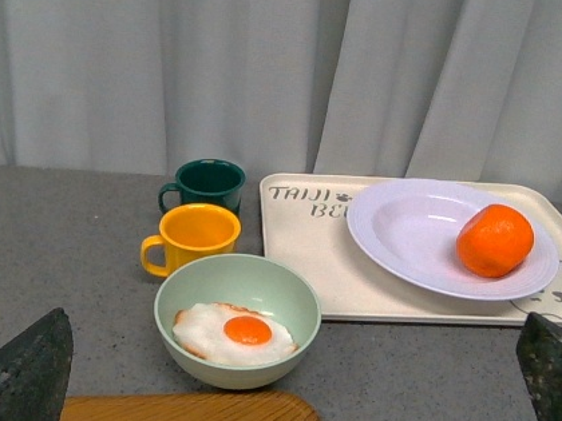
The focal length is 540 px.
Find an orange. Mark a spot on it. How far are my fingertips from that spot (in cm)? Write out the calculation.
Where the fingertips would meet: pixel (295, 328), depth ≈ 10.2 cm
Orange: pixel (497, 239), depth ≈ 53.3 cm
Ahead = object depth - fingertip depth = 53.3 - 10.2 = 43.1 cm
Right of the fingertips ≈ 24.6 cm
Down from the fingertips ≈ -1.0 cm
Distance = sqrt(ahead^2 + right^2 + down^2) = sqrt(43.1^2 + 24.6^2 + (-1.0)^2) = 49.6 cm
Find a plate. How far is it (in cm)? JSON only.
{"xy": [407, 222], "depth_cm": 65.9}
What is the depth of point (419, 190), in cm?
67.9
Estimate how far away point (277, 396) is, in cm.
41.6
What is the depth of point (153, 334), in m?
0.48
